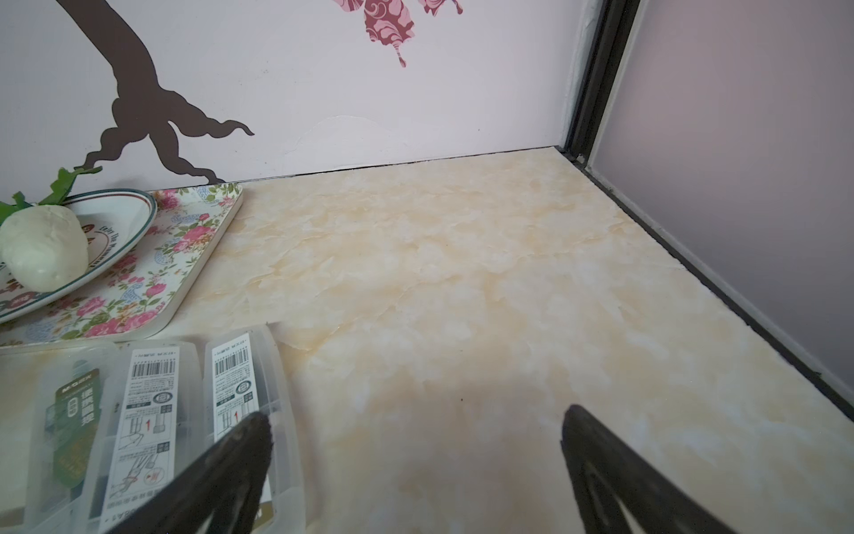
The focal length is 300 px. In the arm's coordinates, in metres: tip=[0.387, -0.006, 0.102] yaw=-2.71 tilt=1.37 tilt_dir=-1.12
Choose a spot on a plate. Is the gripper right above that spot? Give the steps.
Plate: pixel (117, 214)
Spot straight below the gripper: (429, 516)
Error right in the image ≈ -0.347 m
Error up in the image ≈ 0.247 m
Image right, in the arm's axes = (cos(yaw), sin(yaw)) = (cos(-2.71), sin(-2.71)) = (-0.908, -0.418)
Image up, in the arm's axes = (-sin(yaw), cos(yaw)) = (0.418, -0.908)
Move = error right × image right + error up × image up = -0.347 × (-0.908, -0.418) + 0.247 × (0.418, -0.908) = (0.418, -0.079) m
Target = tip + move = (0.387, -0.006) + (0.418, -0.079) = (0.805, -0.085) m
Distance to move = √(0.418² + (-0.079)²) = 0.425 m
Lined up (within 0.02 m)? 0.425 ≥ 0.02, so no
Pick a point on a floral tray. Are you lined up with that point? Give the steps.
Floral tray: pixel (126, 305)
Spot straight below the gripper: (429, 516)
Error right in the image ≈ -0.260 m
Error up in the image ≈ 0.134 m
Image right, in the arm's axes = (cos(yaw), sin(yaw)) = (cos(-2.71), sin(-2.71)) = (-0.908, -0.418)
Image up, in the arm's axes = (-sin(yaw), cos(yaw)) = (0.418, -0.908)
Move = error right × image right + error up × image up = -0.260 × (-0.908, -0.418) + 0.134 × (0.418, -0.908) = (0.292, -0.013) m
Target = tip + move = (0.387, -0.006) + (0.292, -0.013) = (0.679, -0.019) m
Distance to move = √(0.292² + (-0.013)²) = 0.292 m
Lined up (within 0.02 m)? 0.292 ≥ 0.02, so no
